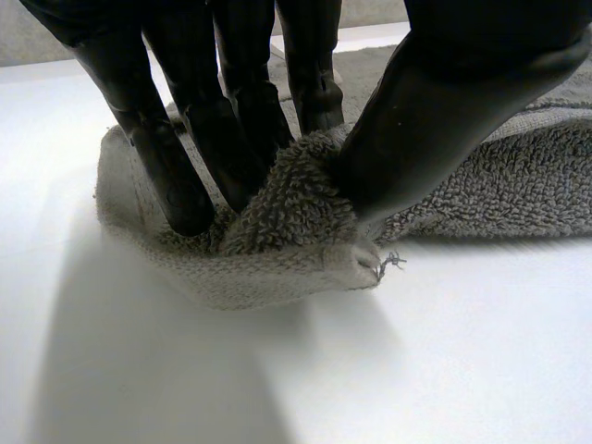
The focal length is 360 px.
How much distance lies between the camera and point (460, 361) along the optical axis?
0.117 meters

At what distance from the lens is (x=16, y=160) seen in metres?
0.241

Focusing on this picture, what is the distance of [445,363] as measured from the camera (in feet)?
0.382

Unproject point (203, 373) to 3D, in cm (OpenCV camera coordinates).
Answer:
(-3.0, 4.8, 11.6)

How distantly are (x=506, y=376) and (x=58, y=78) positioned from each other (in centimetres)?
50.9

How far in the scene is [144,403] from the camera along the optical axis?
10.9cm

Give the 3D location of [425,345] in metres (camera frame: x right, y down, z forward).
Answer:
(0.043, 0.040, 0.121)

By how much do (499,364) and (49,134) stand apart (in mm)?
323

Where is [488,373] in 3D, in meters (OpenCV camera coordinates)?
(0.061, 0.047, 0.114)

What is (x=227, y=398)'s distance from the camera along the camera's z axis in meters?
0.109

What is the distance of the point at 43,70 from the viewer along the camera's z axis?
18.99 inches

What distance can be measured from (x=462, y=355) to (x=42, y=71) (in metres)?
0.594

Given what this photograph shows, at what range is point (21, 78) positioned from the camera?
44.7 cm

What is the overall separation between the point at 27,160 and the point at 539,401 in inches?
11.85

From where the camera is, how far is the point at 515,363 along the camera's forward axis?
11.6 cm

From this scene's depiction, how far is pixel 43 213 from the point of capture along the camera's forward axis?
186mm
